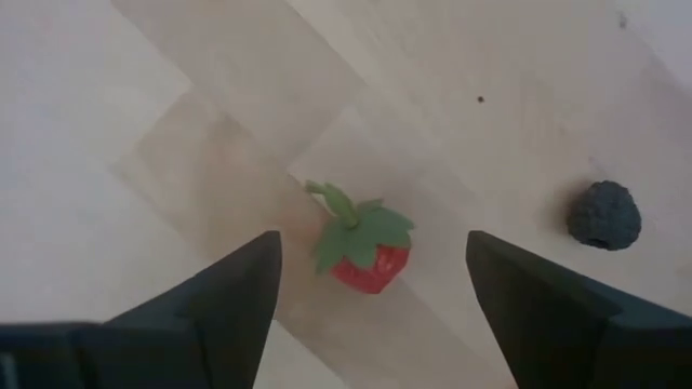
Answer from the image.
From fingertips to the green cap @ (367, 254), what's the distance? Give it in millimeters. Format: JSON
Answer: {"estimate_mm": 4}
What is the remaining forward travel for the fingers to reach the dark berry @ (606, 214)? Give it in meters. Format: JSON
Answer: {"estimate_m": 0.032}
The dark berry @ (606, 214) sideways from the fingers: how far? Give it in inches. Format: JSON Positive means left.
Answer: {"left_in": -3.7}
